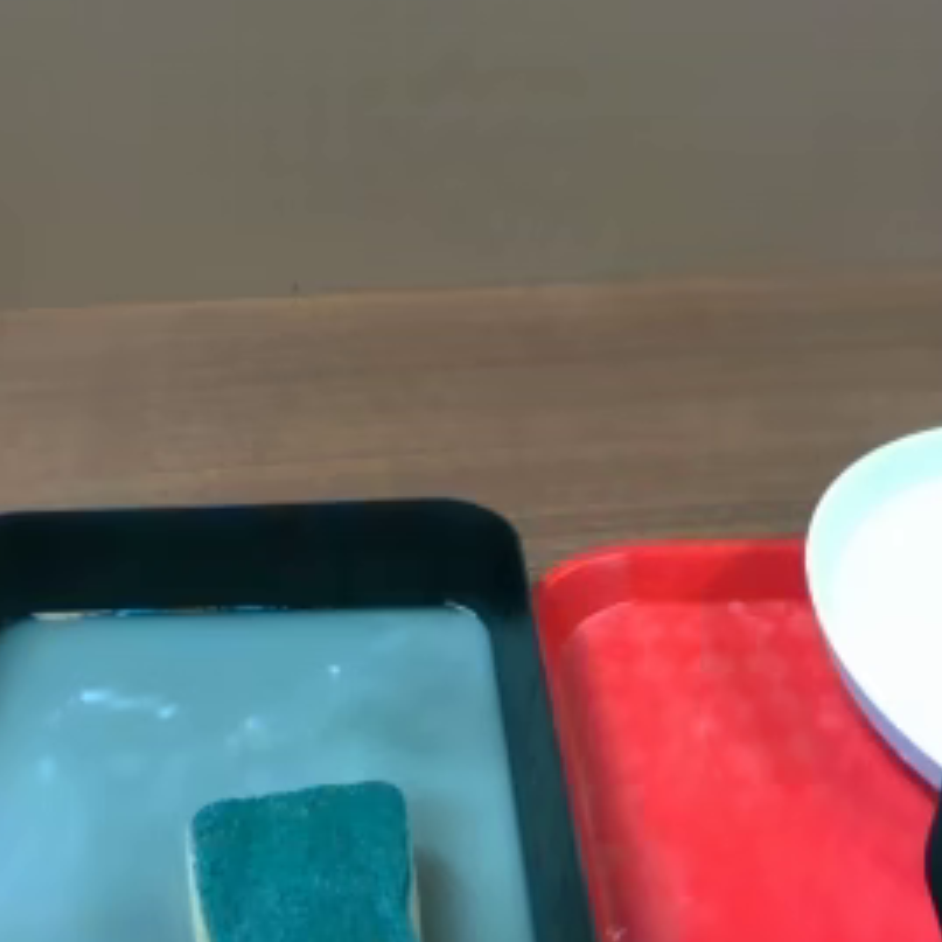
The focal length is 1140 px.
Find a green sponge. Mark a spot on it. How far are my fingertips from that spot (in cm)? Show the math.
Where the fingertips would meet: at (354, 812), depth ≈ 9.5 cm
Green sponge: at (306, 901), depth ≈ 25.4 cm
Forward = object depth − fingertip depth = 25.4 − 9.5 = 15.9 cm
Right of the fingertips ≈ -1.2 cm
Down from the fingertips ≈ 7.6 cm
Distance = √(forward² + right² + down²) = √(15.9² + (-1.2)² + 7.6²) = 17.7 cm
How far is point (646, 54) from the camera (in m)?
0.57
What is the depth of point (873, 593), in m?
0.36
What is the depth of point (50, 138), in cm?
59.0
